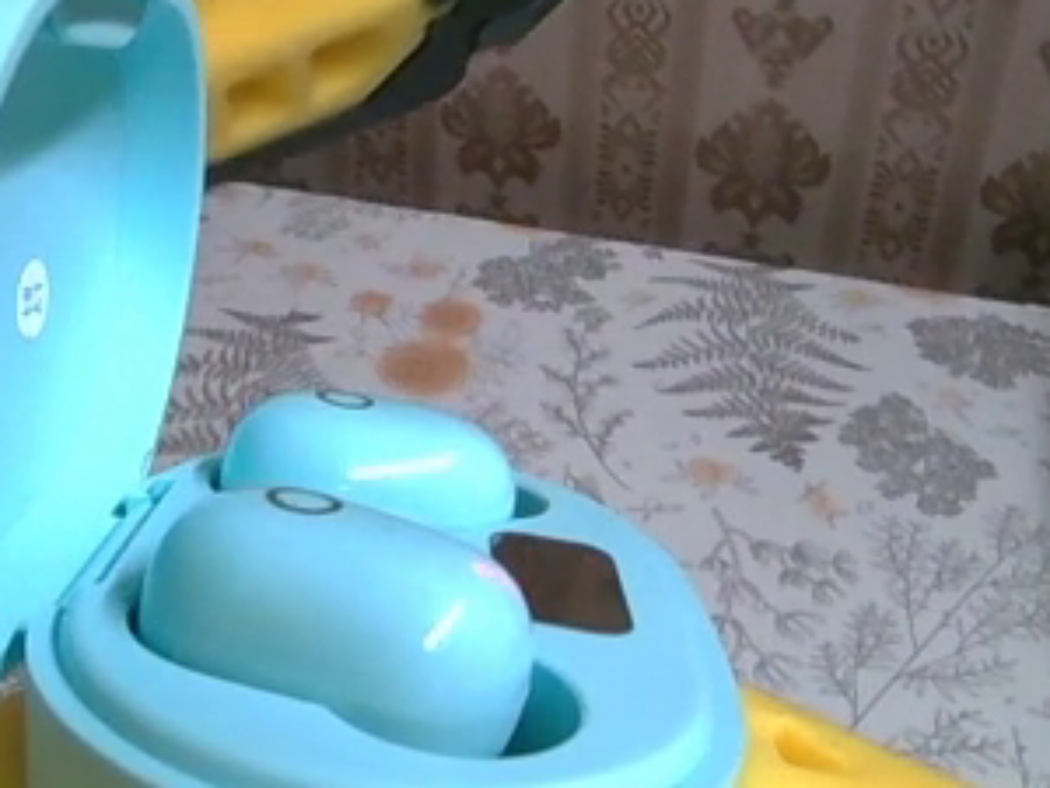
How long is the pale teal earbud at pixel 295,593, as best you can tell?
20 millimetres.
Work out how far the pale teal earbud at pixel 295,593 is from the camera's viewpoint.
67 millimetres.
